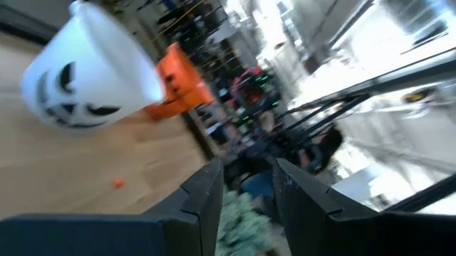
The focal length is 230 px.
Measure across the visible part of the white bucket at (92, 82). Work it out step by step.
True span ≈ 17.5 cm
Opposite edges: (46, 123), (132, 37)
Span in the image = √((132 − 46)² + (123 − 37)²) = 122 px
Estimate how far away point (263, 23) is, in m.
5.474
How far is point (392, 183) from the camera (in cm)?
415.3
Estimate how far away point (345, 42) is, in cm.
374.5
